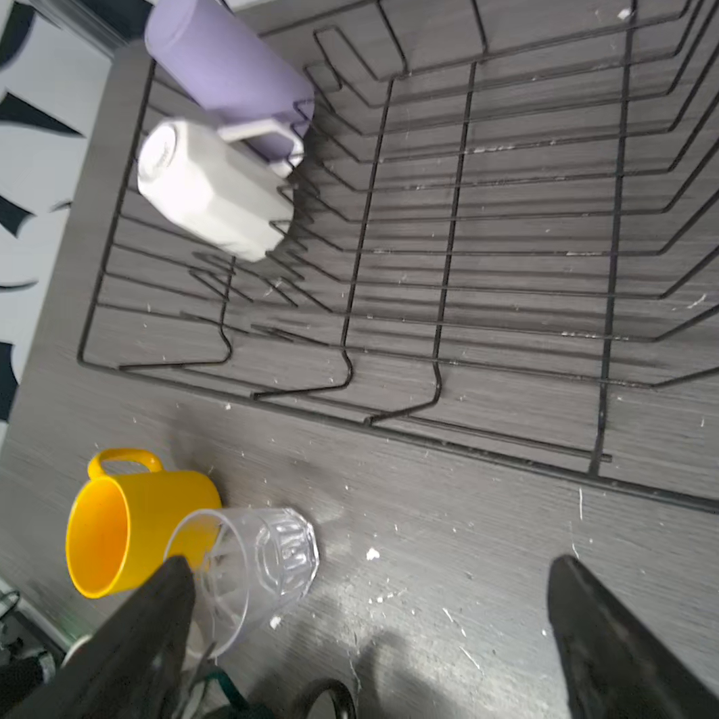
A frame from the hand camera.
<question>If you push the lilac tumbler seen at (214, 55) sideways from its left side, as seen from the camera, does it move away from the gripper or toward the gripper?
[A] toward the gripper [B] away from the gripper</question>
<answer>[A]</answer>
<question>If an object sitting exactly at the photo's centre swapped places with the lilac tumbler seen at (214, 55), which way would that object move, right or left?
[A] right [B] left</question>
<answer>[B]</answer>
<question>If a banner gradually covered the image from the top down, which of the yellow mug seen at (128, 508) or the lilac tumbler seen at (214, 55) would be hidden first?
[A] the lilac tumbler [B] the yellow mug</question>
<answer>[A]</answer>
